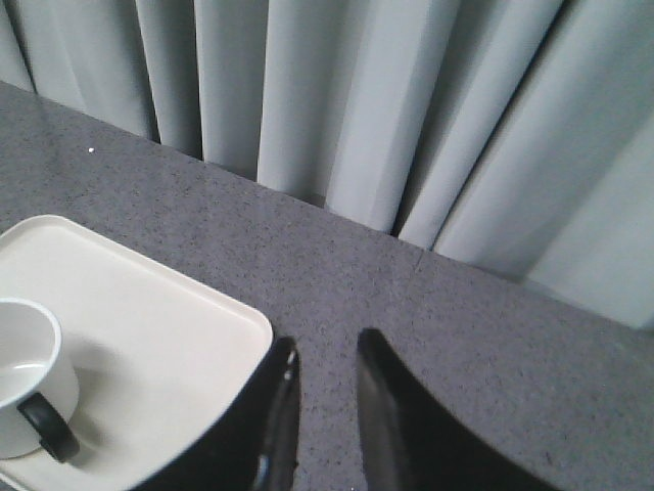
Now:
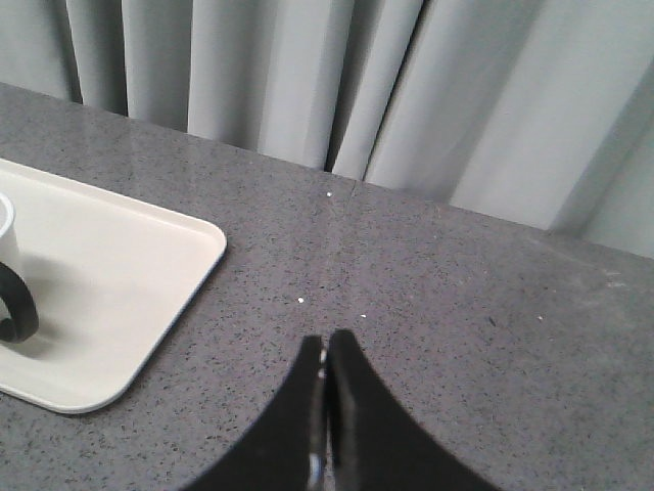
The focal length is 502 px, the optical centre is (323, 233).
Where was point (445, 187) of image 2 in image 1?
[524, 262]
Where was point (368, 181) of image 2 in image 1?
[437, 251]
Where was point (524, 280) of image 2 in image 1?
[598, 403]
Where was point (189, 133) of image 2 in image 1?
[258, 182]
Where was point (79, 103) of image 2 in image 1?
[156, 143]
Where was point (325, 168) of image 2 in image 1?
[392, 231]
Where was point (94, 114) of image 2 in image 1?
[169, 157]
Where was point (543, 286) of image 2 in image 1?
[618, 414]
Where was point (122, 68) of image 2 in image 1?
[197, 109]
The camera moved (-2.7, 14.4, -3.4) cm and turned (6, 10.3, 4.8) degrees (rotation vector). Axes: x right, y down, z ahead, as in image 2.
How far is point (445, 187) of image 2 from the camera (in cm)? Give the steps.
In image 1: (524, 262)
Lens distortion: small
Corrected for the turn = (524, 262) rotated by (-6, -10.3, -4.8) degrees = (431, 300)
Shift in y = 300 - 187 = 113 px
Pixels from centre = 300 - 233 = 67 px
Depth = (focal length * move down - pixels from centre * move ahead) / shift = (502 * 14.4 - 67 * (-3.4)) / 113 = (7228.8 - (-227.8)) / 113 = 7456.6 / 113 = 66.0 cm
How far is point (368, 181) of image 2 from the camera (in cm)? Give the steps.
In image 1: (437, 251)
Lens distortion: small
Corrected for the turn = (437, 251) rotated by (-6, -10.3, -4.8) degrees = (349, 297)
Shift in y = 297 - 181 = 116 px
Pixels from centre = 297 - 233 = 64 px
Depth = (focal length * move down - pixels from centre * move ahead) / shift = (502 * 14.4 - 64 * (-3.4)) / 116 = (7228.8 - (-217.6)) / 116 = 7446.4 / 116 = 64.2 cm
